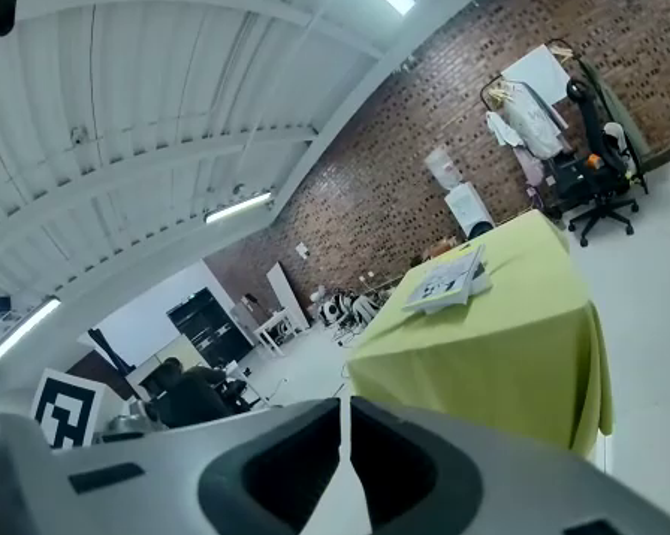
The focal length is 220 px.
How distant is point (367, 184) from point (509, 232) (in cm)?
285.7

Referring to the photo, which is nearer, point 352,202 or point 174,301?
point 352,202

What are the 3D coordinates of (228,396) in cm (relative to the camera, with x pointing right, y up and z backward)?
(-105.1, -123.1, -187.3)

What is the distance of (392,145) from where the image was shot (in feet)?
9.197

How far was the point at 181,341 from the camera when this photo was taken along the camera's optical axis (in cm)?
529.5

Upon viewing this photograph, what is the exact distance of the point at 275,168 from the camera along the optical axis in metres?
3.868

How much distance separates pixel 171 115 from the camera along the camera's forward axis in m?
1.621

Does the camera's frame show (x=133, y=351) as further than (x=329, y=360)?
Yes

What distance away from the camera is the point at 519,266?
446mm

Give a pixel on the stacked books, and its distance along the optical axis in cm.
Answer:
[446, 280], 54.0 cm

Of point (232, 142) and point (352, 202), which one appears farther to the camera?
point (352, 202)

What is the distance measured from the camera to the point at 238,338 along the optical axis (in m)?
8.570

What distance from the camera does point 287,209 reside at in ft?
14.765

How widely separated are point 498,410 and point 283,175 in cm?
449.0

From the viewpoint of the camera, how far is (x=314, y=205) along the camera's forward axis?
405.8 cm

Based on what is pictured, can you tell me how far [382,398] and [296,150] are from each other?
4.009 meters

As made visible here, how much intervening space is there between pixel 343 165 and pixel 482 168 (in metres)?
1.951

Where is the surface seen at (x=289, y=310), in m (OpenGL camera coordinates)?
(-1.135, -1.045, -5.479)
